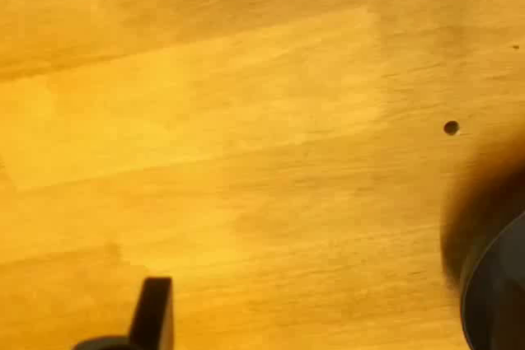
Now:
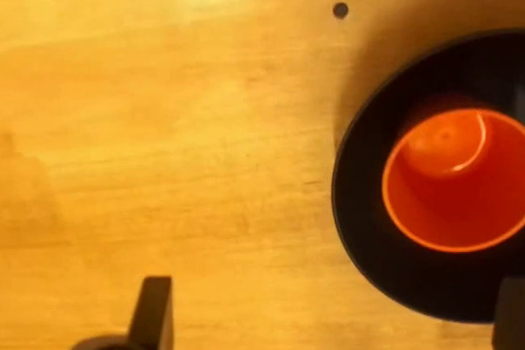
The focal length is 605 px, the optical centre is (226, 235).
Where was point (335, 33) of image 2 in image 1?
[445, 147]
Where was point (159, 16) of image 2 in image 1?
[271, 139]
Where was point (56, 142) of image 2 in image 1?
[163, 251]
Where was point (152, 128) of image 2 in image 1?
[261, 234]
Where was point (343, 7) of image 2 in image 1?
[453, 124]
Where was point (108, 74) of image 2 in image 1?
[218, 190]
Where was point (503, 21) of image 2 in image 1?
out of view
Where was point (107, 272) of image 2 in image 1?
out of view
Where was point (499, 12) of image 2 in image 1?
out of view
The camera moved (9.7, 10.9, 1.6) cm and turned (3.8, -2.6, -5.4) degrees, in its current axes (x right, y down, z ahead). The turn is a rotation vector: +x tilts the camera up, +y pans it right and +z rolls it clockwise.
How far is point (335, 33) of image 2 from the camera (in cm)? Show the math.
Same point in image 1: (445, 147)
Lens distortion: small
Without the rotation = (445, 147) rotated by (-3.8, 2.6, 5.4) degrees = (481, 209)
Shift in y = 209 − 33 = 176 px
Pixels from centre = 209 − 235 = -26 px
Depth = (focal length × move down − pixels from centre × move ahead) / shift = (605 × 10.9 − (-26) × 1.6) / 176 = (6594.5 − (-41.6)) / 176 = 6636.1 / 176 = 37.7 cm
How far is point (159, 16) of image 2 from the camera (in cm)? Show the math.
Same point in image 1: (271, 139)
Lens distortion: small
Without the rotation = (271, 139) rotated by (-3.8, 2.6, 5.4) degrees = (305, 185)
Shift in y = 185 − 16 = 169 px
Pixels from centre = 185 − 235 = -50 px
Depth = (focal length × move down − pixels from centre × move ahead) / shift = (605 × 10.9 − (-50) × 1.6) / 169 = (6594.5 − (-80)) / 169 = 6674.5 / 169 = 39.5 cm
